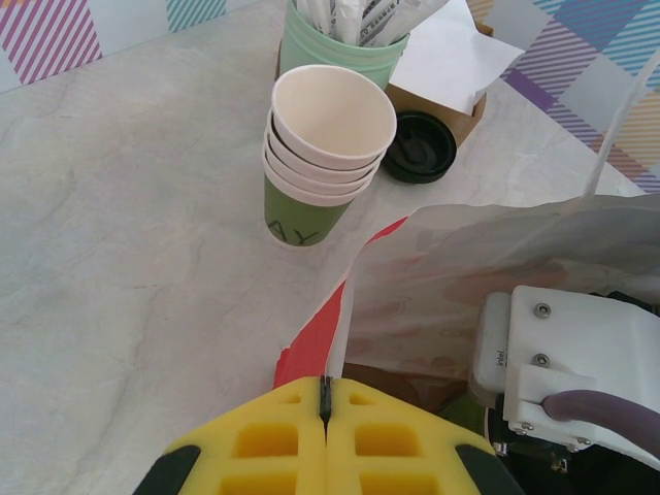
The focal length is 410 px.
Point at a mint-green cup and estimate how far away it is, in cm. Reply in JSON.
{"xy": [305, 46], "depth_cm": 32.8}
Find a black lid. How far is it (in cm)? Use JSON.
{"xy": [420, 155], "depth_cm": 47.1}
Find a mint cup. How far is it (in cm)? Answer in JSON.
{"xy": [301, 217], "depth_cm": 33.1}
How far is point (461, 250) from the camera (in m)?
0.173
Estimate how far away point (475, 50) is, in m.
0.556
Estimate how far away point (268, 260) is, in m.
0.385
